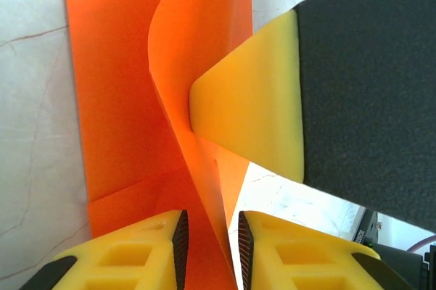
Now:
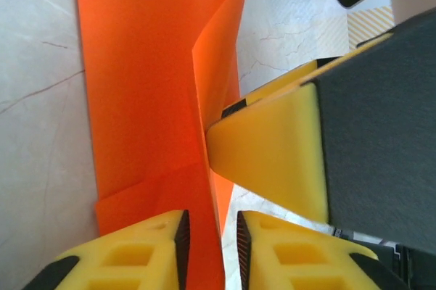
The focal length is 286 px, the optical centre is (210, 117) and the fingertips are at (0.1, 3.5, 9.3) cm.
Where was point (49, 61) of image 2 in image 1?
[43, 6]
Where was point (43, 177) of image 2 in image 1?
[30, 127]
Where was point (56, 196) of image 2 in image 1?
[45, 150]
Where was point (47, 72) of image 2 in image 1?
[41, 16]
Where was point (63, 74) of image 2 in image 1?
[58, 22]
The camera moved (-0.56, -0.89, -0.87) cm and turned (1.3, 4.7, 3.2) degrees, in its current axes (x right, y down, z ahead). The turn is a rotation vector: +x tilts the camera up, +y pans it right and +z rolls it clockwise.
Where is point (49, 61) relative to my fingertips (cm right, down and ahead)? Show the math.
Same point in image 1: (43, 6)
Lens distortion: small
Without the rotation = (43, 6) rotated by (-1.3, -4.7, -3.2) degrees = (5, 18)
Parallax in x = 5 - 49 = -44 px
Pixels from centre = 5 - 210 = -205 px
Depth = (focal length * move right - pixels from centre * move ahead) / parallax = (286 * (-0.56) - (-205) * (-0.87)) / (-44) = (-160.16 - 178.35) / (-44) = -338.51 / (-44) = 7.7 cm
Right of the camera = (x - centre x) * depth / focal length = (49 - 210) * 7.7 / 286 = -4.3 cm
Down from the camera = (y - centre y) * depth / focal length = (61 - 117) * 7.7 / 286 = -1.5 cm
Offset = (right, down, depth) - fingertips = (-4.3, -1.5, 7.7) - (0.1, 3.5, 9.3) = (-4.4, -5.0, -1.6) cm
If I closed now, would that point be between the fingertips? no
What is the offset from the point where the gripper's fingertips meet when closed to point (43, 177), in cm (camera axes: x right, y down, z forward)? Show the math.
Same point in image 1: (30, 127)
Lens distortion: small
Without the rotation = (30, 127) rotated by (-1.3, -4.7, -3.2) degrees = (-4, 146)
Parallax in x = -4 - 43 = -47 px
Pixels from centre = -4 - 210 = -214 px
Depth = (focal length * move right - pixels from centre * move ahead) / parallax = (286 * (-0.56) - (-214) * (-0.87)) / (-47) = (-160.16 - 186.18) / (-47) = -346.34 / (-47) = 7.4 cm
Right of the camera = (x - centre x) * depth / focal length = (43 - 210) * 7.4 / 286 = -4.3 cm
Down from the camera = (y - centre y) * depth / focal length = (177 - 117) * 7.4 / 286 = 1.6 cm
Offset = (right, down, depth) - fingertips = (-4.3, 1.6, 7.4) - (0.1, 3.5, 9.3) = (-4.4, -1.9, -1.9) cm
If I closed now, would that point be between the fingertips? no
